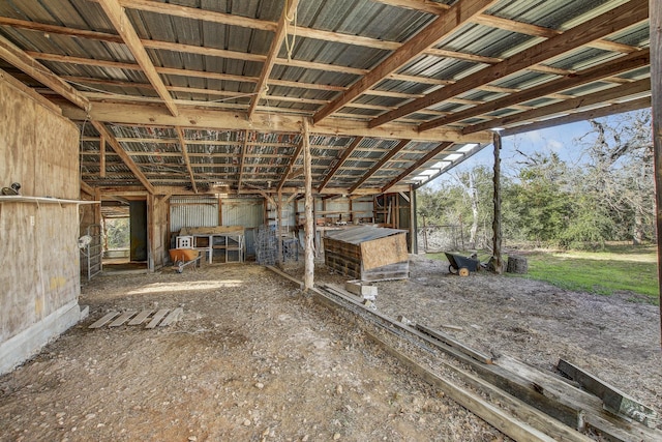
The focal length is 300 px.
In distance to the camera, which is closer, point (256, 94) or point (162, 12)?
point (162, 12)

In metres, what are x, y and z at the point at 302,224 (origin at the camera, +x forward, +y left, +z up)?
(13.91, 1.30, -0.14)

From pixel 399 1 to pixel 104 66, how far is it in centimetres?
404

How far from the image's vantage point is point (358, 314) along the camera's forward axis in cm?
502

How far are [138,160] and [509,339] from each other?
977 centimetres

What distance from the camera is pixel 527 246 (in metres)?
14.0

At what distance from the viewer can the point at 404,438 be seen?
2.35 metres

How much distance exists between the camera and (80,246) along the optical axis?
17.1 feet

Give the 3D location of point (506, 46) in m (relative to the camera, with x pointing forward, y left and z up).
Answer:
(3.94, -2.27, 2.27)

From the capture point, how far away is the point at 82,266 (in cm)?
927

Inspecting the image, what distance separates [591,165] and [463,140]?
8914 mm

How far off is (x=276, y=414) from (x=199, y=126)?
5616 millimetres

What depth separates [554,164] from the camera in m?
14.5

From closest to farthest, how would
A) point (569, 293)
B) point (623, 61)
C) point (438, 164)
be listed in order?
1. point (623, 61)
2. point (569, 293)
3. point (438, 164)

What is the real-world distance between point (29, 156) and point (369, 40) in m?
4.48

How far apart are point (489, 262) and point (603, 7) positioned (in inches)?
282

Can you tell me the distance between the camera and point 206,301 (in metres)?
6.23

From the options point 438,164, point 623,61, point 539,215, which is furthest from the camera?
point 539,215

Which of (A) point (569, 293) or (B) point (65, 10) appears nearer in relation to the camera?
(B) point (65, 10)

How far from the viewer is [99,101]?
5.73m

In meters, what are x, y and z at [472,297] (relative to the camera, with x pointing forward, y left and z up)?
(6.50, -3.02, -1.64)

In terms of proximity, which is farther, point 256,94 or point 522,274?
point 522,274

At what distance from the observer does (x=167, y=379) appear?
3.19 metres
